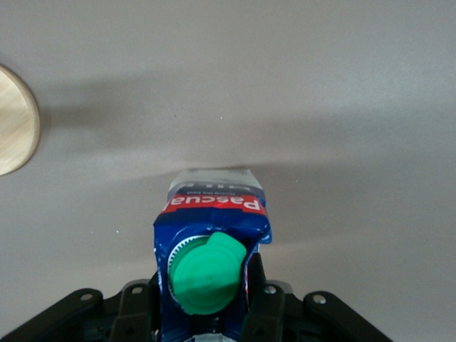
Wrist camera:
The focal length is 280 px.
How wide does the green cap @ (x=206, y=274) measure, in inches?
Approximately 1.2 in.
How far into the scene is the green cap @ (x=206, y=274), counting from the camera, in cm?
Approximately 11.2 cm.
